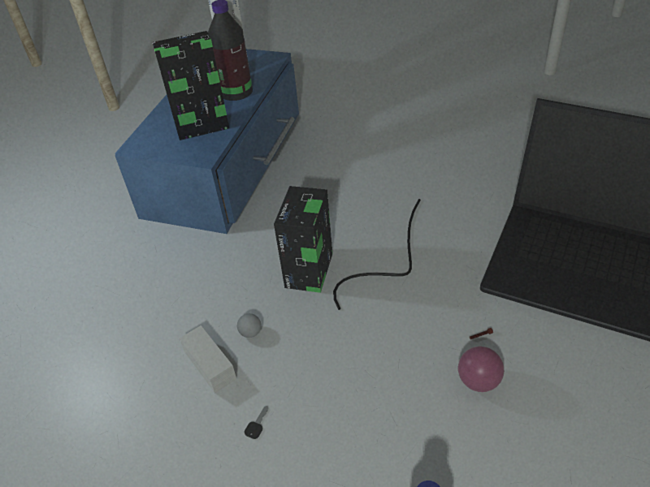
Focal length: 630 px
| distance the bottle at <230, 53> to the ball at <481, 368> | 740 millimeters |
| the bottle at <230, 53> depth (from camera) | 1206 millimeters |
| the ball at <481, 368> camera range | 904 millimeters |
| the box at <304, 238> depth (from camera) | 1018 millimeters |
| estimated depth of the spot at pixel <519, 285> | 1073 millimeters |
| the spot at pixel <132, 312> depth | 1103 millimeters |
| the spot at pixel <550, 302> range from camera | 1043 millimeters |
